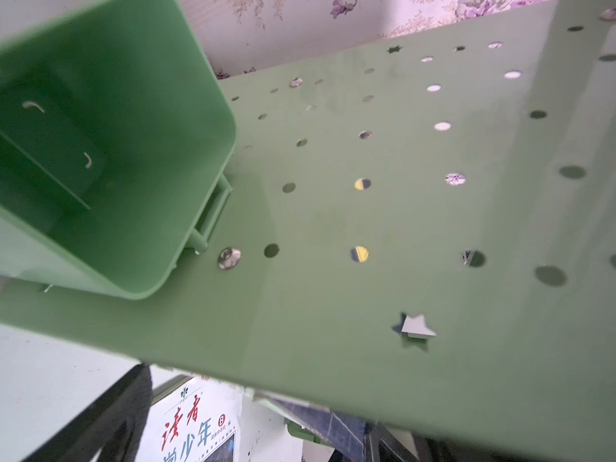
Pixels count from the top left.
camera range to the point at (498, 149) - 9.9 cm.
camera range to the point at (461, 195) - 9.0 cm.
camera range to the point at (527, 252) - 7.5 cm.
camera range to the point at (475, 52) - 14.3 cm.
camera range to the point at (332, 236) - 9.2 cm.
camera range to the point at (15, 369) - 11.5 cm.
